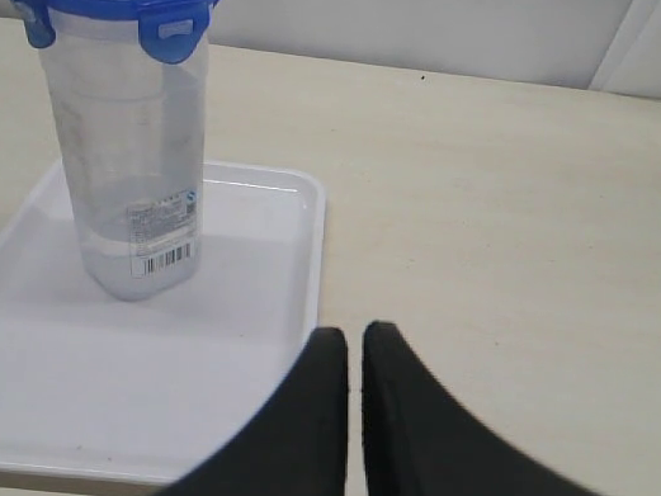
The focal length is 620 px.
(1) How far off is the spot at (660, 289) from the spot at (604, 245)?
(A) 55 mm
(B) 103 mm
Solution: (A) 55 mm
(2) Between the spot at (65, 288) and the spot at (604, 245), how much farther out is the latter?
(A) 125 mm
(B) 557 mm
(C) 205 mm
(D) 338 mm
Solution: (A) 125 mm
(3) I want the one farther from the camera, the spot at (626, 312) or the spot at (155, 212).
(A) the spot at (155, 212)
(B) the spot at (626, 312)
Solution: (B) the spot at (626, 312)
